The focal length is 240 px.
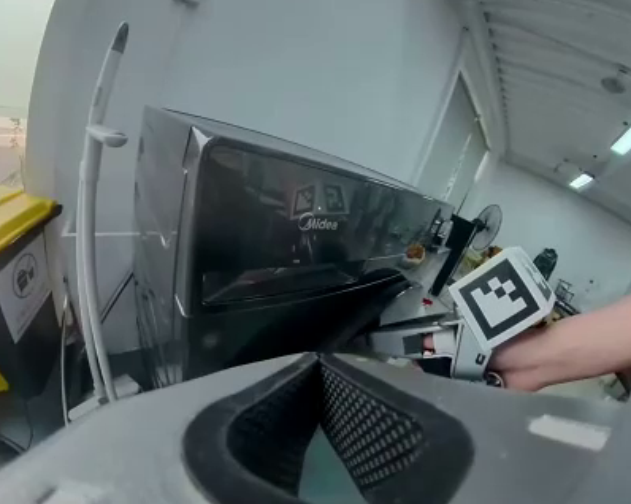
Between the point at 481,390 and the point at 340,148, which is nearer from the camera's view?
the point at 481,390

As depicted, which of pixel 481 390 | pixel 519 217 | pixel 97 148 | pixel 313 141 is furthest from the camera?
pixel 519 217

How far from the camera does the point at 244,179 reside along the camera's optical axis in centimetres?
14.7

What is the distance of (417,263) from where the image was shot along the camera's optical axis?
0.458m

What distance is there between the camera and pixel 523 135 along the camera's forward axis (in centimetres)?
314.7

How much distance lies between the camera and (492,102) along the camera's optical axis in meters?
2.618

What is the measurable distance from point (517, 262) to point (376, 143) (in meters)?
1.427

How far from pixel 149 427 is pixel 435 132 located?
92.52 inches

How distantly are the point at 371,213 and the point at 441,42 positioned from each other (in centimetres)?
209.5

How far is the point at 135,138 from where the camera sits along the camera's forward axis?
0.578 m

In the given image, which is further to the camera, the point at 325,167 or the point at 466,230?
the point at 466,230

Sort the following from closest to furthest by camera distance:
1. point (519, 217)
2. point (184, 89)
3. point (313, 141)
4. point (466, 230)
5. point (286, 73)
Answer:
point (184, 89)
point (286, 73)
point (313, 141)
point (466, 230)
point (519, 217)

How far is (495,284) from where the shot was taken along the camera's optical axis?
0.178 meters

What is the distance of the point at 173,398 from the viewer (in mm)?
69

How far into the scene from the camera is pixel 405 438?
6.2 centimetres

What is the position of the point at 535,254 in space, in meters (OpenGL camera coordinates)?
(4.533, -0.104, -3.959)

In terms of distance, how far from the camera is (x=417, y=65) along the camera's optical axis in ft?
4.239

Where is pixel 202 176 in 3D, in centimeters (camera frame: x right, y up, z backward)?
(-6.8, 4.5, -13.1)

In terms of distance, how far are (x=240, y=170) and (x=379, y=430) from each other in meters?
0.150

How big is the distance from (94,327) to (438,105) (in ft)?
8.056

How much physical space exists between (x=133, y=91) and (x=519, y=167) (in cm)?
616.8

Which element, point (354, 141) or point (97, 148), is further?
point (354, 141)

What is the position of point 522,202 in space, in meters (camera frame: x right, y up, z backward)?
(4.328, 0.992, -4.048)
